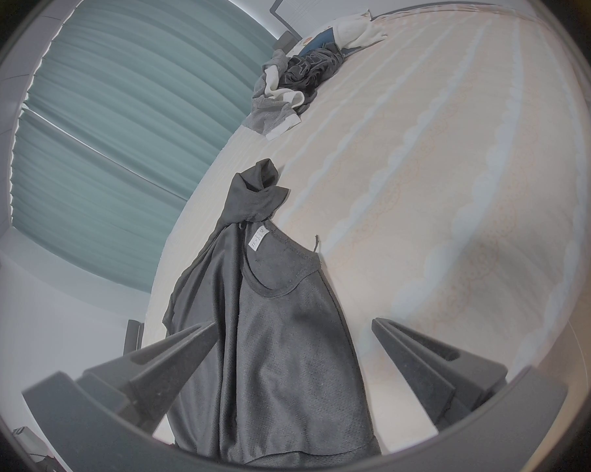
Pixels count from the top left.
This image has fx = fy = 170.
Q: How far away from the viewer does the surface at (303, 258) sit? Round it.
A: Close to 15 cm.
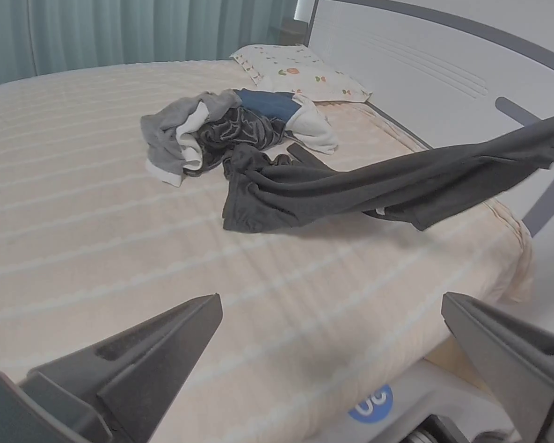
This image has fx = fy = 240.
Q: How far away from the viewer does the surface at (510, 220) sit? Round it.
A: Close to 47 cm.
